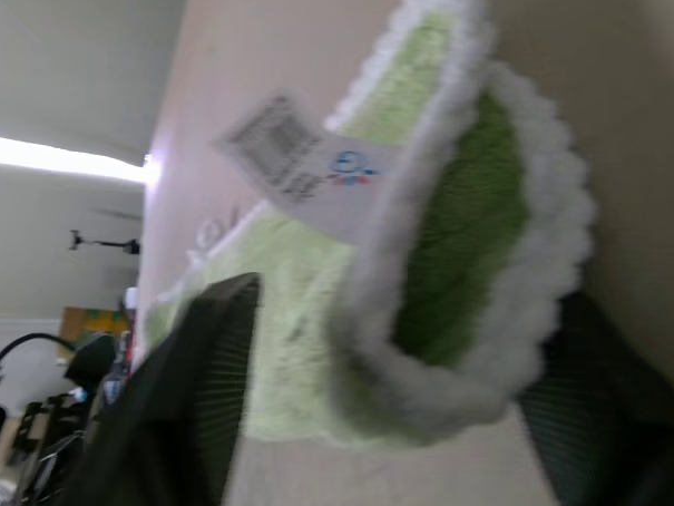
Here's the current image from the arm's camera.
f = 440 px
In the real scene, point <309, 134> and point <480, 90> are separated by 61 mm, point to point.
The image puts point <642, 182> at a depth of 81 mm.
Along the optical axis, point <335, 132> is offset behind point <637, 173> by 62 mm.
Point <547, 303> sits 72 mm from the camera.
